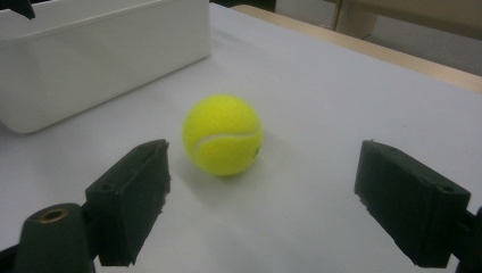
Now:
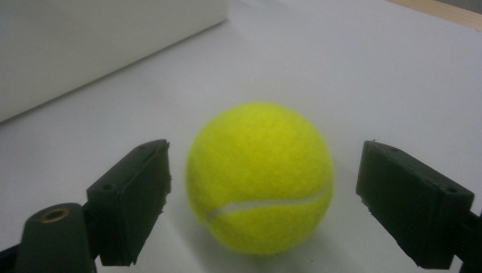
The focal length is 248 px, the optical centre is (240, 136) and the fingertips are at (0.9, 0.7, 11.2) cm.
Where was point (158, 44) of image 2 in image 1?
[162, 71]
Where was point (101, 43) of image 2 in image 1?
[124, 68]
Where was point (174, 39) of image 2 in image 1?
[173, 68]
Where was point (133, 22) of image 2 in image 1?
[146, 55]
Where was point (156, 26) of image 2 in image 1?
[161, 58]
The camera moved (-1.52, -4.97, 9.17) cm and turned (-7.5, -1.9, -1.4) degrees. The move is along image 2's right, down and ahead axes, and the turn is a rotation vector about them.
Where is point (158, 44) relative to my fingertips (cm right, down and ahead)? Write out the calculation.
Same point in image 1: (162, 71)
Lens distortion: small
With the camera's turn undone = (162, 71) rotated by (7.5, 1.9, 1.4) degrees = (170, 34)
Parallax in x = 170 - 158 = 12 px
Pixels from centre = 170 - 240 = -70 px
Depth = (focal length * move right - pixels from centre * move ahead) / parallax = (248 * (-1.52) - (-70) * 9.17) / 12 = (-376.96 - (-641.9)) / 12 = 264.94 / 12 = 22.1 cm
Right of the camera = (x - centre x) * depth / focal length = (158 - 240) * 22.1 / 248 = -7.3 cm
Down from the camera = (y - centre y) * depth / focal length = (44 - 136) * 22.1 / 248 = -8.2 cm
Offset = (right, down, depth) - fingertips = (-7.3, -8.2, 22.1) - (0.9, 0.7, 11.2) = (-8.2, -8.9, 10.9) cm
Is that point where the fingertips would close? no
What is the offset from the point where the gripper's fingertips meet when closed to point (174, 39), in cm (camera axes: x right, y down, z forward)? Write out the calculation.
Same point in image 1: (173, 68)
Lens distortion: small
With the camera's turn undone = (173, 68) rotated by (7.5, 1.9, 1.4) degrees = (181, 31)
Parallax in y = 31 - 39 = -8 px, too small to triangulate
Estimated depth ≈ 23.3 cm
Right of the camera = (x - centre x) * depth / focal length = (174 - 240) * 23.3 / 248 = -6.2 cm
Down from the camera = (y - centre y) * depth / focal length = (39 - 136) * 23.3 / 248 = -9.1 cm
Offset = (right, down, depth) - fingertips = (-6.2, -9.1, 23.3) - (0.9, 0.7, 11.2) = (-7.1, -9.8, 12.1) cm
Is that point where the fingertips would close? no
